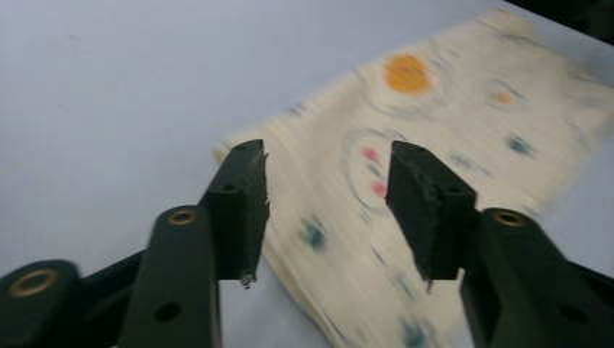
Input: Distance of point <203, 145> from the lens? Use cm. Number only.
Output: 19.2
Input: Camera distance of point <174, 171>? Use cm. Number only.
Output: 17.9
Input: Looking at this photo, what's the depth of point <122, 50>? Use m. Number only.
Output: 0.236
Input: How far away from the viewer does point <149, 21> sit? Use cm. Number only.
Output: 25.9
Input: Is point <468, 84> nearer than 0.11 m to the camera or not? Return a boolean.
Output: false
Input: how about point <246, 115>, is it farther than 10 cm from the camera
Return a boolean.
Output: true
